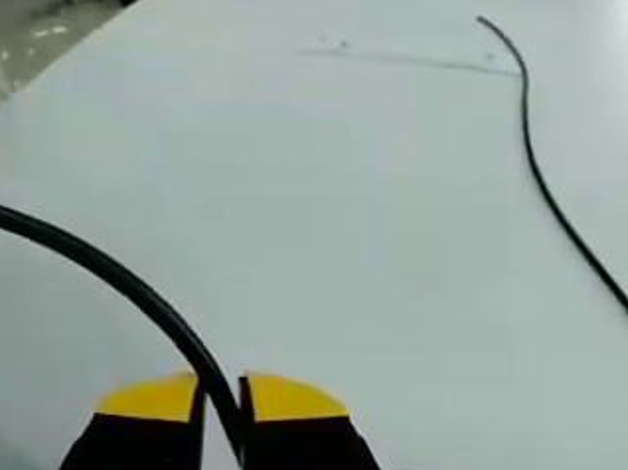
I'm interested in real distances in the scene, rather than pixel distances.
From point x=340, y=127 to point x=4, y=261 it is 35.4 cm.
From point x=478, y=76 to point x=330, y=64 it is 19.0 cm.
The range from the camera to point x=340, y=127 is 41.0 cm.
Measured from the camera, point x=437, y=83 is 45.2 cm away.
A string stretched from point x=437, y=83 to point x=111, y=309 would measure 41.0 cm.
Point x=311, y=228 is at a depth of 32.9 cm.
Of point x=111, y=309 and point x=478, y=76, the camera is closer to point x=111, y=309.
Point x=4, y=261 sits 31.0 cm from the camera.
